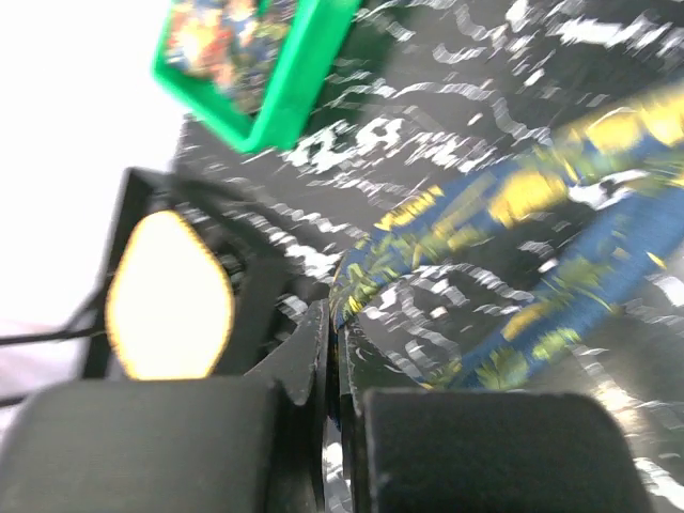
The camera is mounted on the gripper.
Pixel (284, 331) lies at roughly 43.9 cm from the camera.
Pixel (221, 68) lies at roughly 47.2 cm from the camera.
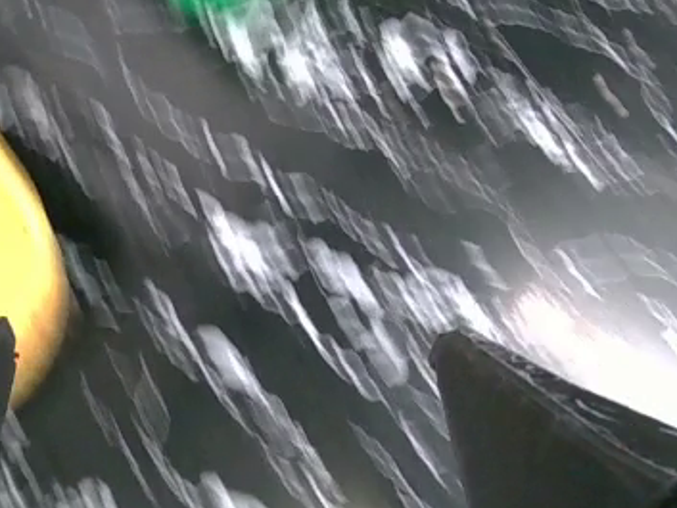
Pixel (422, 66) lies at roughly 39.2 cm from the camera.
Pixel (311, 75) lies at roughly 39.6 cm from the camera.
